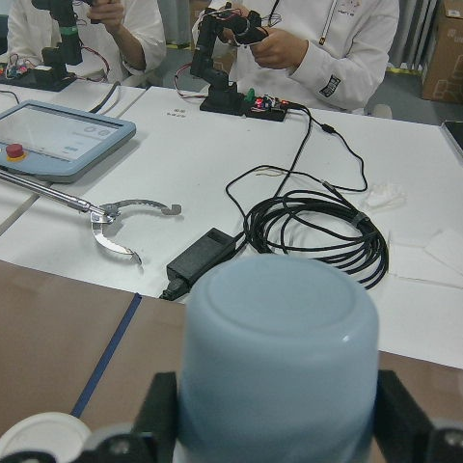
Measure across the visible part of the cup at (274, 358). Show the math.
Physical size ~ 5.5 cm
Endpoints: (182, 358), (377, 358)
Size in pixels = 377 - 182 = 195 px
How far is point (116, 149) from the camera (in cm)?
88.8
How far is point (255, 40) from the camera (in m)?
1.098
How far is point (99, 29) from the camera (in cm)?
131.4
